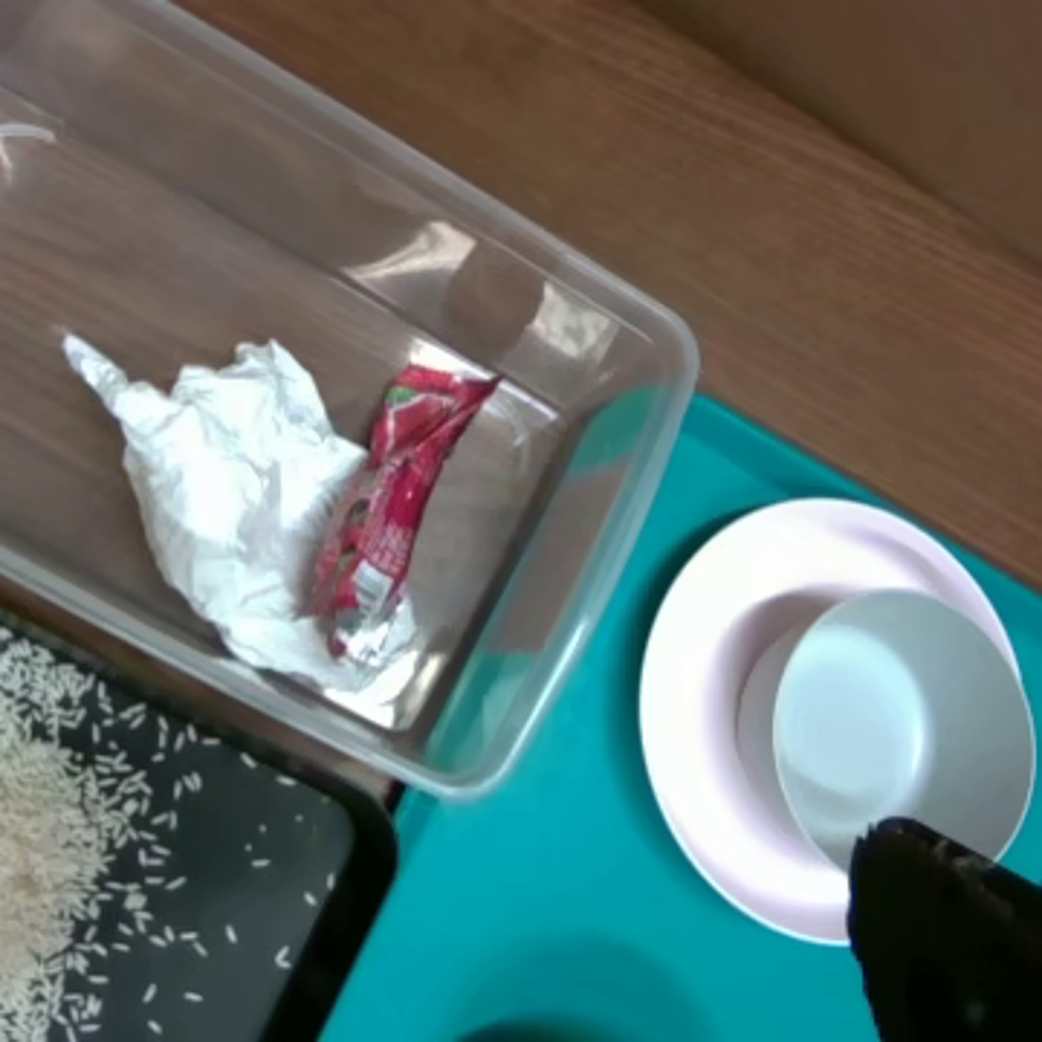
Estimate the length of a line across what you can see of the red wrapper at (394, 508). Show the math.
True size ≈ 3.1 cm
Edges: (348, 490), (420, 519)
Size in pixels = √((420 − 348)² + (519 − 490)²) = 78 px
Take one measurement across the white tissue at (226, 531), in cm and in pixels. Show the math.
True size ≈ 8.1 cm
Edges: (156, 562), (347, 479)
Size in pixels = √((347 − 156)² + (562 − 479)²) = 208 px
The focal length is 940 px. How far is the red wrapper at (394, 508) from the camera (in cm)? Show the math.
Depth = focal length × true size / size in pixels = 940 × 3.1 / 78 = 37.4 cm
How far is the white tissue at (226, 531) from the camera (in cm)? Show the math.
Depth = focal length × true size / size in pixels = 940 × 8.1 / 208 = 36.6 cm
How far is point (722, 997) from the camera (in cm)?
39.4
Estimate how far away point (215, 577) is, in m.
0.342
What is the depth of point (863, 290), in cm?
47.0
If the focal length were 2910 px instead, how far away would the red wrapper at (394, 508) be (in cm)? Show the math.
Depth = focal length × true size / size in pixels = 2910 × 3.1 / 78 = 115.7 cm
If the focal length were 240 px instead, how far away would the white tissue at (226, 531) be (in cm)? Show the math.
Depth = focal length × true size / size in pixels = 240 × 8.1 / 208 = 9.3 cm
